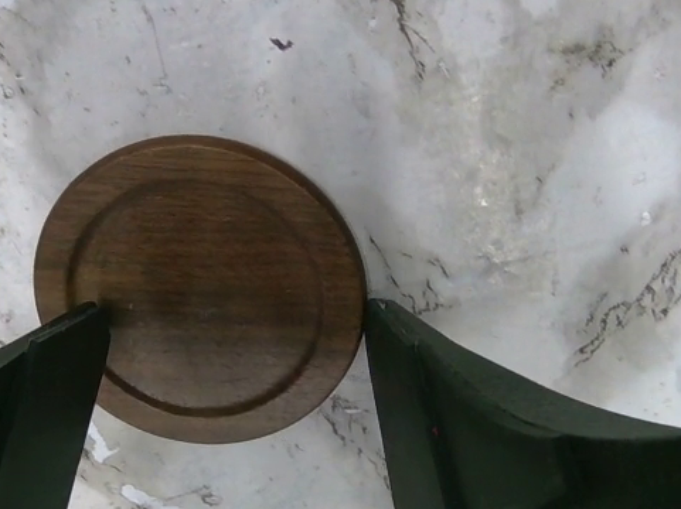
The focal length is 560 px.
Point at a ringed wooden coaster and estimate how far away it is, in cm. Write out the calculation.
Pixel: (222, 265)
Edge pixels: (112, 153), (295, 420)
Span in pixels = sqrt((295 - 112)**2 + (420 - 153)**2) = 324 px
True span ~ 8.9 cm
Distance = focal length * true span / span in pixels = 560 * 8.9 / 324 = 15.4 cm
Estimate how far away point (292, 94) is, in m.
0.134
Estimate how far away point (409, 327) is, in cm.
12.0
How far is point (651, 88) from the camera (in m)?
0.128
